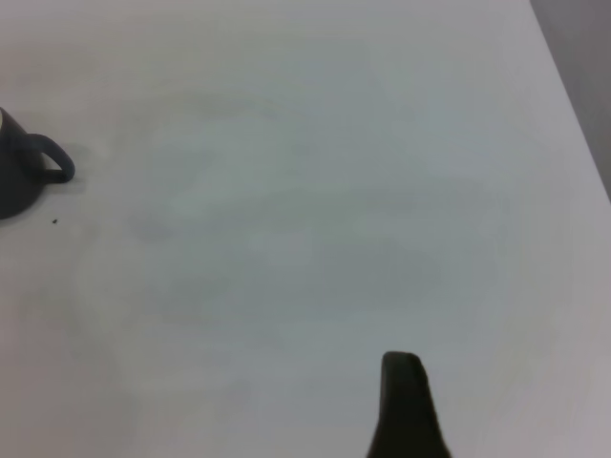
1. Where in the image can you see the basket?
Not in view.
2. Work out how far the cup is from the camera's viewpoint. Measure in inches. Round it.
21
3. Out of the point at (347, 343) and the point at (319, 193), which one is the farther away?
point at (319, 193)
